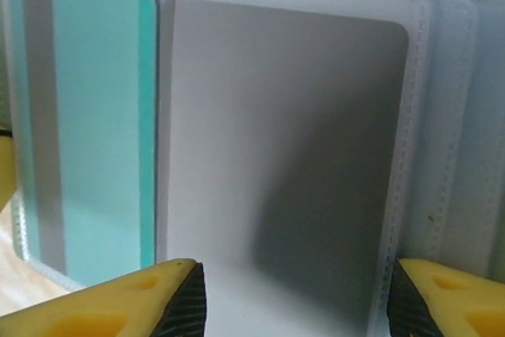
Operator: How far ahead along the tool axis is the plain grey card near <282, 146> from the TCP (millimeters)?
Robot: around 17 mm
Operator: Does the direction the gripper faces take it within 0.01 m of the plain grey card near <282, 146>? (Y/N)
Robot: N
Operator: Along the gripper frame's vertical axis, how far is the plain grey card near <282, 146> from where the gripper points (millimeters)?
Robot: 21 mm up
